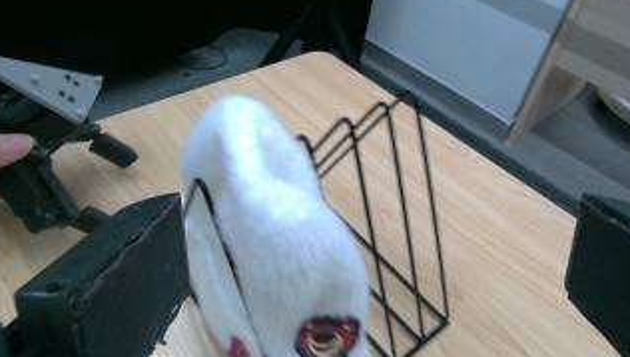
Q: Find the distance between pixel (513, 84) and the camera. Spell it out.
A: one hundred forty-two centimetres
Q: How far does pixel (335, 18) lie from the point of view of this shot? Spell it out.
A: one hundred forty-nine centimetres
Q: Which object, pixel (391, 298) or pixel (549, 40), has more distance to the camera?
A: pixel (549, 40)
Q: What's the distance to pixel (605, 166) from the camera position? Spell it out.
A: one hundred forty-five centimetres
